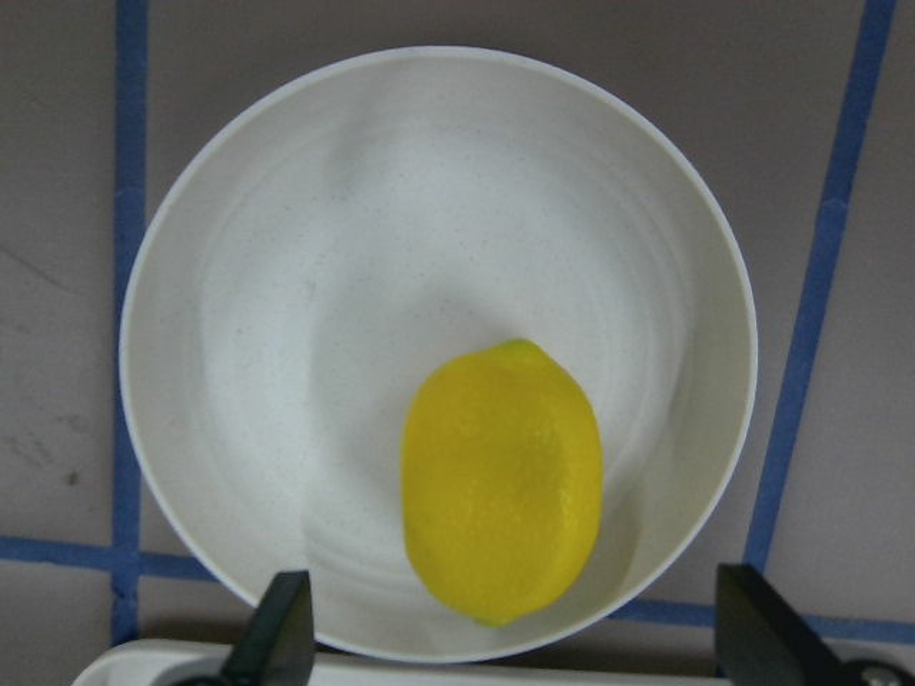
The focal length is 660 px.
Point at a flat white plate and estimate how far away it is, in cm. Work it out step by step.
Position in the image: (286, 285)
Edge pixels: (120, 355), (755, 355)
Apparent size = 755 - 120 = 635 px
Real size: about 19.5 cm
Distance from the camera = focal length * real size / apparent size = 660 * 19.5 / 635 = 20.3 cm
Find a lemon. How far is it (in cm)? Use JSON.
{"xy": [499, 479], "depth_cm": 18.1}
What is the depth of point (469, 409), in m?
0.189
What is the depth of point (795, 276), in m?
0.227
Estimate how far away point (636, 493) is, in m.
0.234
